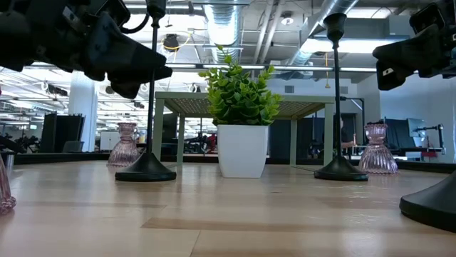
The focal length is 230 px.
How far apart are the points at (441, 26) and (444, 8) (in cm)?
2.6
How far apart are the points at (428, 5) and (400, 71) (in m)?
0.105
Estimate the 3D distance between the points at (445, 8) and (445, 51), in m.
0.076
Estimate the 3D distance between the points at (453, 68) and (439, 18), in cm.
7.8
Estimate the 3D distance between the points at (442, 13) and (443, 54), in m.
0.073
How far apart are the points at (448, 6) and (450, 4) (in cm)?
0.4
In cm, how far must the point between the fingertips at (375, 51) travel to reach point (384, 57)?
1.6
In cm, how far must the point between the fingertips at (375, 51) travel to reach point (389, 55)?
2.0
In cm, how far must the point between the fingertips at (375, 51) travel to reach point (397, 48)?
2.8
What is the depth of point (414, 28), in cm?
39.0
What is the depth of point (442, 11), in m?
0.345
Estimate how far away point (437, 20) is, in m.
0.354
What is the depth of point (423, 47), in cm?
34.2
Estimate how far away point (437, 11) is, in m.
0.350
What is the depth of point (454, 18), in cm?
34.2
